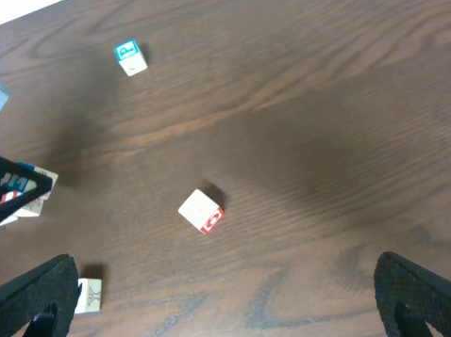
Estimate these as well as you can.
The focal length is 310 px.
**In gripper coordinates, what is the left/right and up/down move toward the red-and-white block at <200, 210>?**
Left by 22 mm; down by 93 mm

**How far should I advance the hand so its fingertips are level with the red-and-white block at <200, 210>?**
Roughly 183 mm

